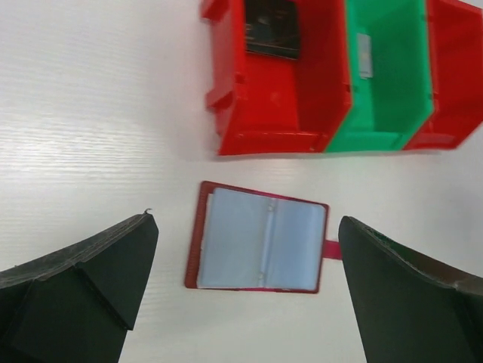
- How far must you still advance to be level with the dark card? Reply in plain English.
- Something like 25.7 centimetres.
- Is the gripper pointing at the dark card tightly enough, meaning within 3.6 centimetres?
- no
